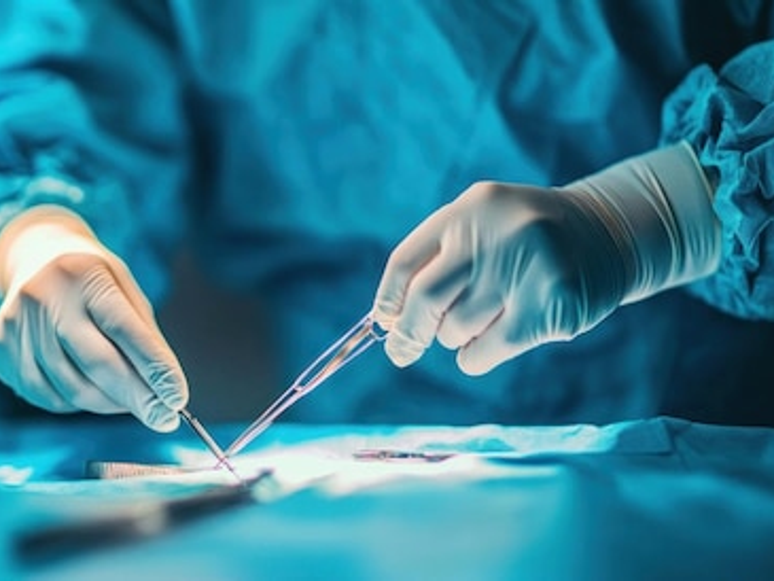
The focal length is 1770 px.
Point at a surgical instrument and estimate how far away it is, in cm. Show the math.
Position in the image: (136, 522)
Opposite edges: (15, 554), (274, 484)
Apparent size = sqrt((274 - 15)^2 + (554 - 484)^2) = 268 px
Actual size: about 12.6 cm
Depth = focal length * actual size / apparent size = 1770 * 12.6 / 268 = 83.2 cm
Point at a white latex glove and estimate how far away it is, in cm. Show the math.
Position in the image: (548, 259)
Opposite edges: (378, 319), (709, 200)
Apparent size = sqrt((709 - 378)^2 + (319 - 200)^2) = 352 px
Actual size: about 20.0 cm
Depth = focal length * actual size / apparent size = 1770 * 20.0 / 352 = 100.6 cm
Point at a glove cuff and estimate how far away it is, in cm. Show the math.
Position in the image: (658, 219)
Opposite edges: (637, 157), (679, 285)
Apparent size = sqrt((679 - 637)^2 + (285 - 157)^2) = 135 px
Actual size: about 7.9 cm
Depth = focal length * actual size / apparent size = 1770 * 7.9 / 135 = 103.6 cm
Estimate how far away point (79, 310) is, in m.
1.086
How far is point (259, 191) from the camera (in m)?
1.272
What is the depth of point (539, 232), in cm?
98.2
